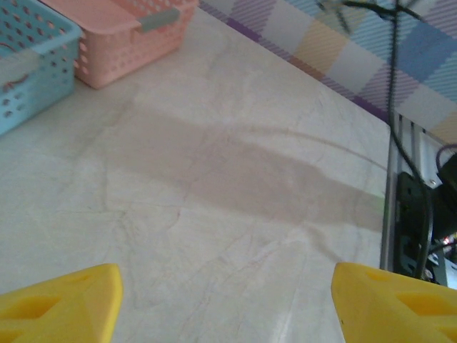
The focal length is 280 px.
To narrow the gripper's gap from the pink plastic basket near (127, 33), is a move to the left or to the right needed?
left

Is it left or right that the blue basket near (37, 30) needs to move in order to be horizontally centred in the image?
right

